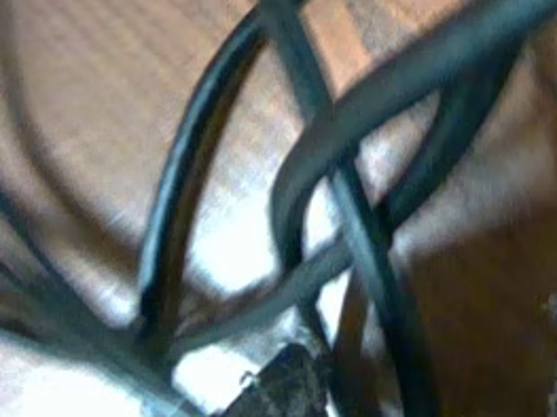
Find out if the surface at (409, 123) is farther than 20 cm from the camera no
